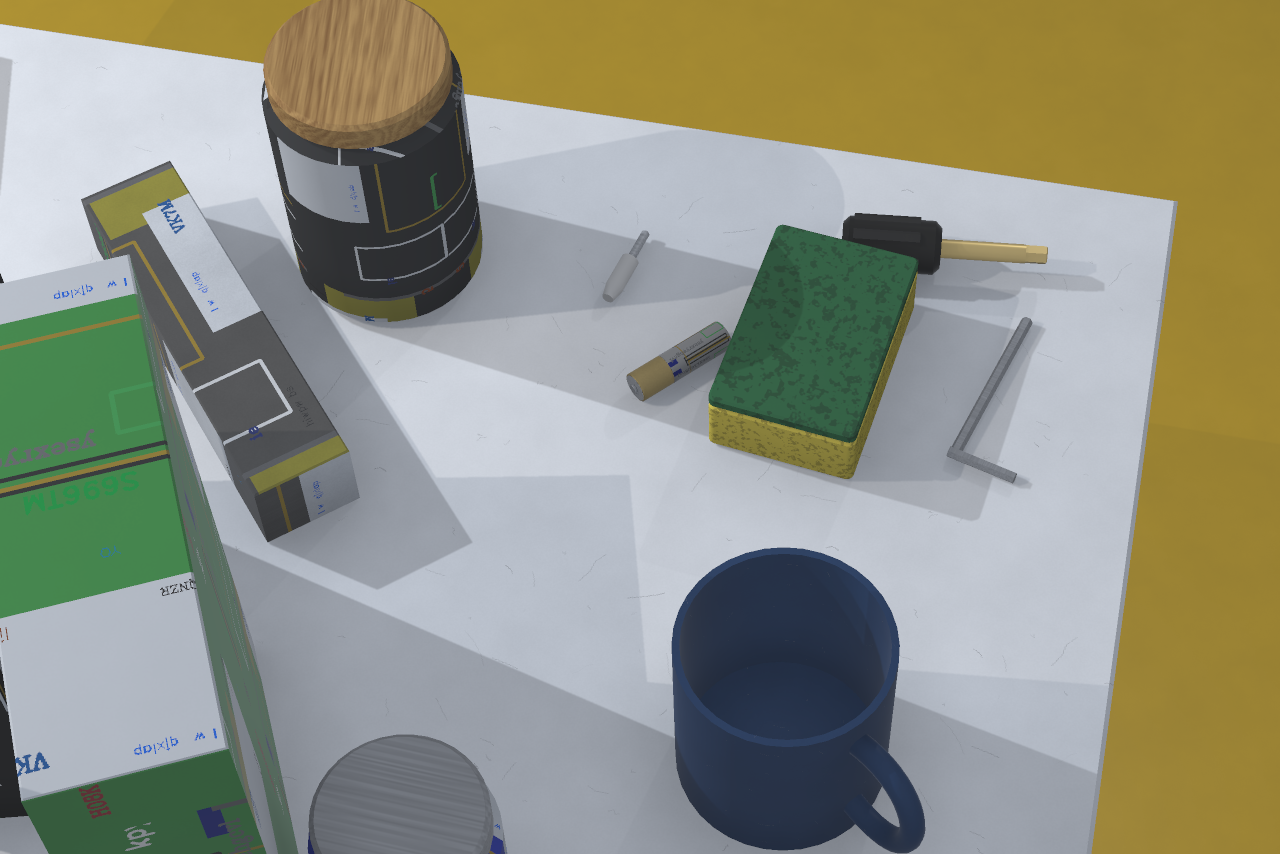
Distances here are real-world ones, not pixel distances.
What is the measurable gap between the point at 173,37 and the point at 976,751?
1.41m

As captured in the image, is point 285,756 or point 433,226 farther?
point 433,226

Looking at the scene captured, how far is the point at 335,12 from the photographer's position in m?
1.08

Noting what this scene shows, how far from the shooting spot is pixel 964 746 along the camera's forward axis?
102.8 centimetres

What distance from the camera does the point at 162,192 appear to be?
1158mm

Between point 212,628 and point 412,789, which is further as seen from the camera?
point 412,789

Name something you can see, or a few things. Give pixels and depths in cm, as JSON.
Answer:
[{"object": "screwdriver", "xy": [931, 242], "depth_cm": 114.6}, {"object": "sponge", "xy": [813, 351], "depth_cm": 109.9}]

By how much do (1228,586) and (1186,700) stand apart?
106 millimetres

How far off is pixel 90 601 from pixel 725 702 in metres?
0.35

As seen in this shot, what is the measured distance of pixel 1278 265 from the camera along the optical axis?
6.732 ft

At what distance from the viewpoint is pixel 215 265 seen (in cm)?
113.3

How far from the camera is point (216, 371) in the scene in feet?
3.61

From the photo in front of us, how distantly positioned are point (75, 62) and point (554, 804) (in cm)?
48.4

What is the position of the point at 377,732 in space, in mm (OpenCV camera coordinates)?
(-110, 127, 1040)

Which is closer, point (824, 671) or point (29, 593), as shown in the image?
point (29, 593)

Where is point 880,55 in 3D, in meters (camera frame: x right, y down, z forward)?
(0.212, -0.327, 2.195)

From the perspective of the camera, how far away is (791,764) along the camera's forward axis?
94.1 cm

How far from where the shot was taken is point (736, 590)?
0.99 metres
